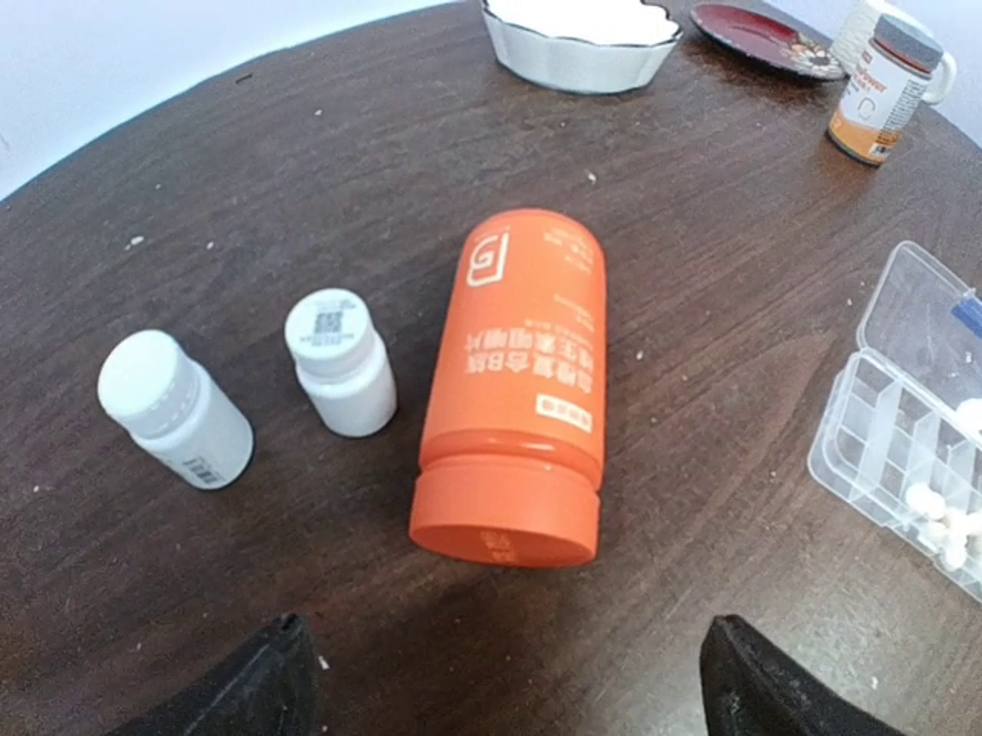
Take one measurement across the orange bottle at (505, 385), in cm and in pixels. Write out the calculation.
True span ≈ 4.8 cm
Endpoints: (435, 380), (603, 393)
Span in the image = √((603 − 435)² + (393 − 380)²) = 169 px
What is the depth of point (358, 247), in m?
0.225
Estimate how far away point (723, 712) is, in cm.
7.9
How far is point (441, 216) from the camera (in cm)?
23.6
